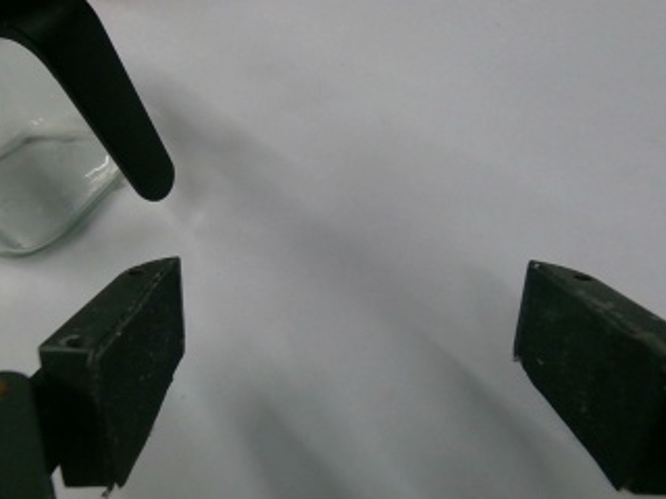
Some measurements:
Between pixel (452, 192) and pixel (463, 296), what's closest to the camera?
Answer:
pixel (463, 296)
Estimate the camera's range to pixel (273, 275). A rough figure will do. Say it as you would aloud.
Answer:
six inches
Let me know the depth of pixel (336, 161). A rough figure will do. Say it as you would aloud.
Answer:
seven inches
Find the real distance, not the image one, between pixel (273, 275) and pixel (454, 165). A rough figure will do. Say it as you would aloud.
Answer:
three inches
